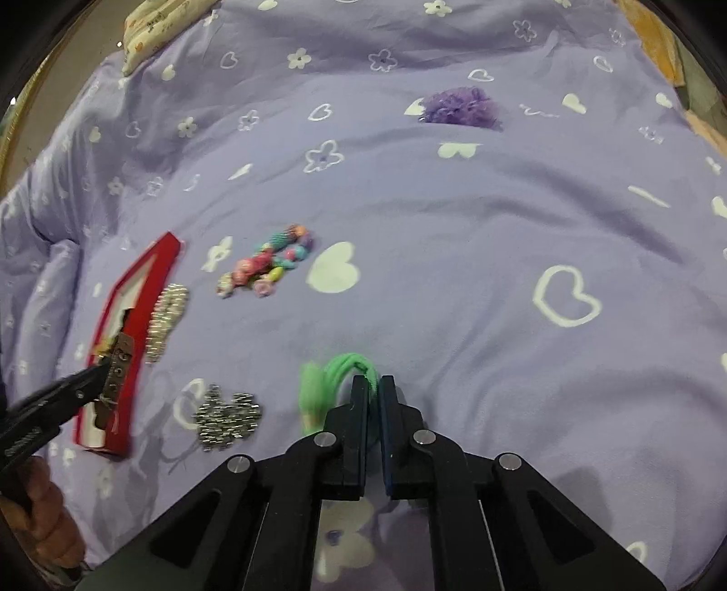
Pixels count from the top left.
What is the depth value of pixel <462, 112> in m? Number only.
0.202
Which lies at a shorter distance from the camera: pixel <263, 449> or pixel <514, 127>?
pixel <263, 449>
Is pixel <337, 185> in front of pixel <326, 283>, as seen from the camera? Write 1 for yes and 0 for no.
0
does pixel <289, 242> sit closer to the lens than pixel <429, 357> does
Write 1 for yes and 0 for no.
0
